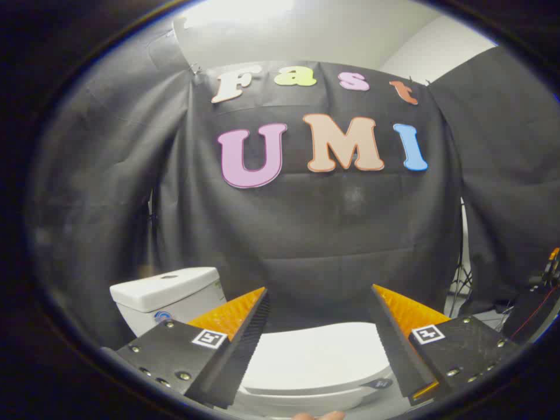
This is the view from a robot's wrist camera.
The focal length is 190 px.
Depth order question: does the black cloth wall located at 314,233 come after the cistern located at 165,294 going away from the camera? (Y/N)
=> Y
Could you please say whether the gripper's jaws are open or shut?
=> They are open.
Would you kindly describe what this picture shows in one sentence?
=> A wide-angle view shows a gripper's two orange and black fingers in front of a white toilet, with a black cloth backdrop behind it bearing colourful letters.
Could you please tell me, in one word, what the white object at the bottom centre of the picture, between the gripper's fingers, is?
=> Toilet
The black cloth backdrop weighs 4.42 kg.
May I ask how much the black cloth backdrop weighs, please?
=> 4.42 kg
